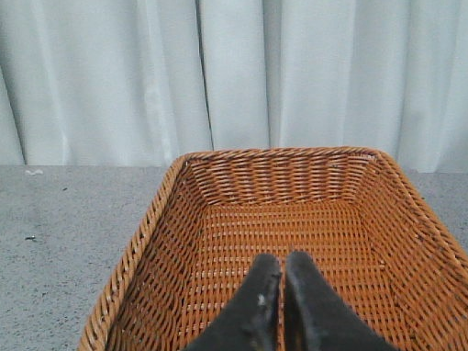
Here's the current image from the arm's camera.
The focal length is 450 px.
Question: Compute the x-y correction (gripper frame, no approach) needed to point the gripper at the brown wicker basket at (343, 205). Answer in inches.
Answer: Go 3.1 in right and 5.3 in down.

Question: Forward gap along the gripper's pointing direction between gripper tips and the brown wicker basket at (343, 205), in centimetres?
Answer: Around 36.7 cm to go.

